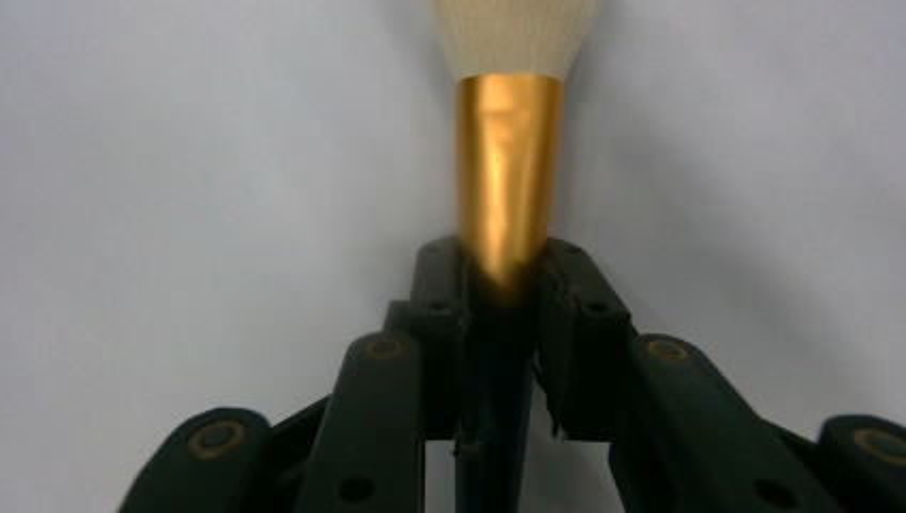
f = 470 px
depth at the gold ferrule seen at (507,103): 81 millimetres
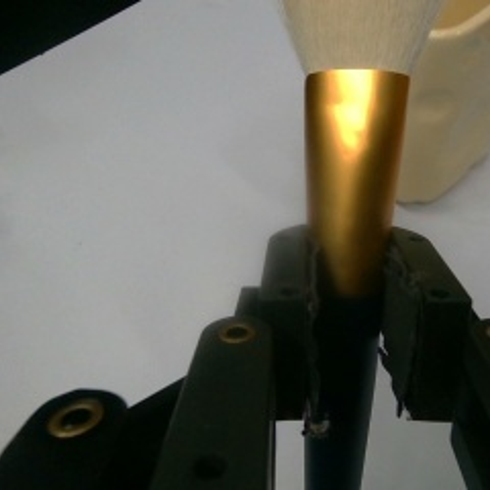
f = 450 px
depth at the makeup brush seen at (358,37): 78 millimetres
